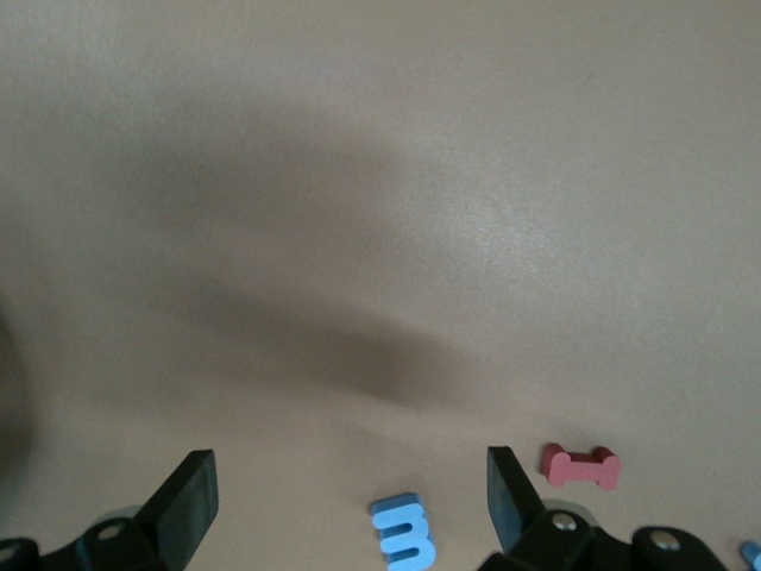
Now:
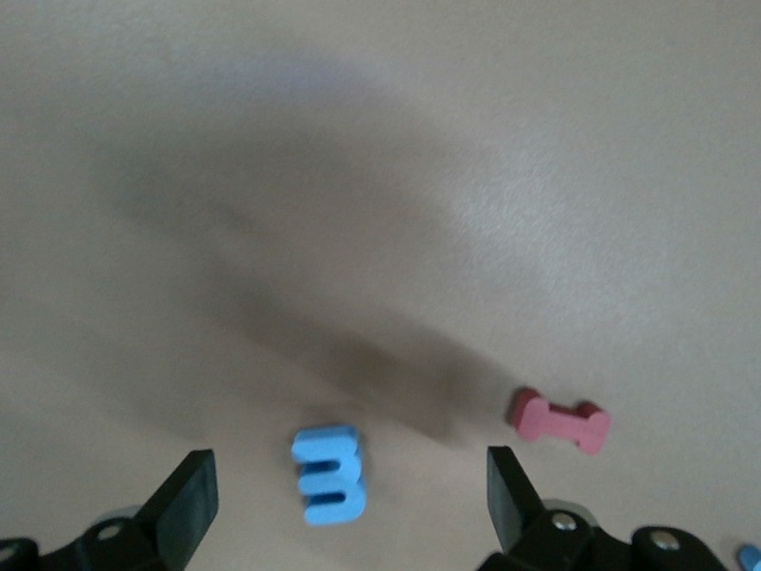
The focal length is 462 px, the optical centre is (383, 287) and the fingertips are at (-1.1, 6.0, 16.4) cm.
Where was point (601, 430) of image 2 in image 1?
[614, 469]
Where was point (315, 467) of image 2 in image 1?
[392, 531]
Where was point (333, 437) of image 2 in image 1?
[403, 505]
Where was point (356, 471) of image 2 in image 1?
[425, 530]
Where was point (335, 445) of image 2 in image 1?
[406, 511]
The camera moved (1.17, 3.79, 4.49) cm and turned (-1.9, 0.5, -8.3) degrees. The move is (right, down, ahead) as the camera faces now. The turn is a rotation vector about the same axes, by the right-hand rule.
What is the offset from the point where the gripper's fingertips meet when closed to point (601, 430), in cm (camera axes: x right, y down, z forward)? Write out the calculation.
Match in image 1: (614, 469)
Lens distortion: small
Corrected for the turn = (614, 469) rotated by (1.9, -0.5, 8.3) degrees = (579, 481)
Parallax in y = 481 - 430 = 51 px
Pixels from centre = 481 - 287 = 194 px
Depth = (focal length × move down - pixels from centre × move ahead) / parallax = (462 × 3.79 - 194 × 4.49) / 51 = (1750.98 - 871.06) / 51 = 879.92 / 51 = 17.3 cm
Right of the camera = (x - centre x) × depth / focal length = (601 - 383) × 17.3 / 462 = 8.2 cm
Down from the camera = (y - centre y) × depth / focal length = (430 - 287) × 17.3 / 462 = 5.4 cm
Offset = (right, down, depth) - fingertips = (8.2, 5.4, 17.3) - (-1.1, 6.0, 16.4) = (9.3, -0.6, 0.9) cm
Would closing now pinch that exact spot? no
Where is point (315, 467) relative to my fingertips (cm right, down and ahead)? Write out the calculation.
Match in image 1: (392, 531)
Lens distortion: small
Corrected for the turn = (392, 531) rotated by (1.9, -0.5, 8.3) degrees = (354, 510)
Parallax in y = 510 - 467 = 43 px
Pixels from centre = 510 - 287 = 223 px
Depth = (focal length × move down - pixels from centre × move ahead) / parallax = (462 × 3.79 - 223 × 4.49) / 43 = (1750.98 - 1001.27) / 43 = 749.71 / 43 = 17.4 cm
Right of the camera = (x - centre x) × depth / focal length = (315 - 383) × 17.4 / 462 = -2.6 cm
Down from the camera = (y - centre y) × depth / focal length = (467 - 287) × 17.4 / 462 = 6.8 cm
Offset = (right, down, depth) - fingertips = (-2.6, 6.8, 17.4) - (-1.1, 6.0, 16.4) = (-1.5, 0.8, 1.0) cm
Would closing now pinch that exact spot? maybe
